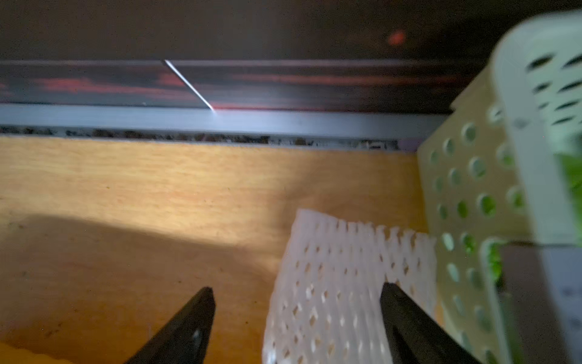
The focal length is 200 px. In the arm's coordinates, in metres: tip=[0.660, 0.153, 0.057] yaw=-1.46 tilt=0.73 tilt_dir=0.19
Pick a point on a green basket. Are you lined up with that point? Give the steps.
Green basket: pixel (465, 189)
Where the gripper would land if lowered straight down: (299, 282)
Offset right in the image ≈ 0.082 m
Offset up in the image ≈ 0.046 m
Image right, in the arm's axes = (cos(yaw), sin(yaw)) = (cos(-1.46), sin(-1.46)) = (0.111, -0.994)
Image up, in the arm's axes = (-sin(yaw), cos(yaw)) = (0.994, 0.111)
Move = offset right × image right + offset up × image up = 0.082 × (0.111, -0.994) + 0.046 × (0.994, 0.111) = (0.055, -0.076) m
Goal = tip + move = (0.660, 0.153) + (0.055, -0.076) = (0.715, 0.077) m
Distance to move = √(0.055² + (-0.076)²) = 0.094 m
Lined up (within 0.02 m)? 0.094 ≥ 0.02, so no
